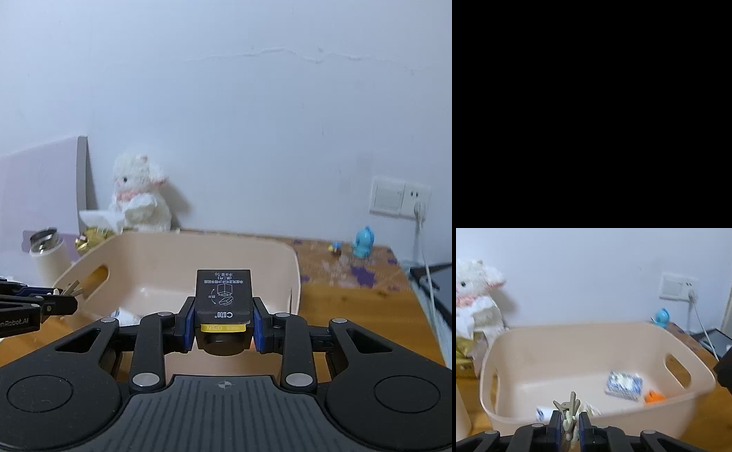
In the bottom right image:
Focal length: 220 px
Behind the beige plastic basket at pixel (631, 419), at a greater camera distance, sits the blue-and-white packet at pixel (624, 386), by 0.17 m.
Behind the round wooden table at pixel (723, 425), at a greater camera distance, sits the surface at (533, 280), by 0.23 m.
Behind the gold box at pixel (460, 352), at a greater camera distance, sits the surface at (657, 293), by 0.32 m.
Behind the plush lamb at pixel (473, 303), at a greater camera distance, sits the surface at (651, 273), by 0.23 m.
Behind the surface at (579, 347), at a greater camera distance, sits the surface at (730, 298), by 0.42 m.
The picture puts the surface at (688, 366) at a depth of 0.32 m.
